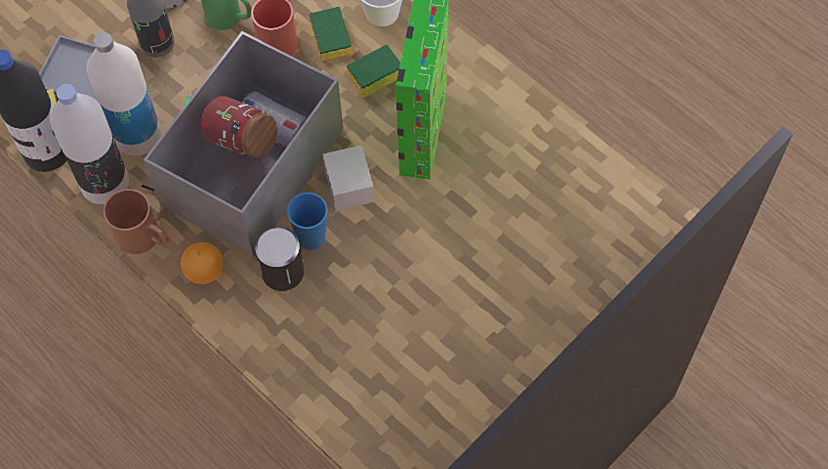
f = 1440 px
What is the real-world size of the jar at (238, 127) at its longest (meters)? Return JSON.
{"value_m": 0.13}
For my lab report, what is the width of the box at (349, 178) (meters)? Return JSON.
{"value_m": 0.07}
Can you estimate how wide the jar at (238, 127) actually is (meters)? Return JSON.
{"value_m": 0.08}
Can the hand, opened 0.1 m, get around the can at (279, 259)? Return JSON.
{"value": true}
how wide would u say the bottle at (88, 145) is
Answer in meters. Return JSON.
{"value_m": 0.09}
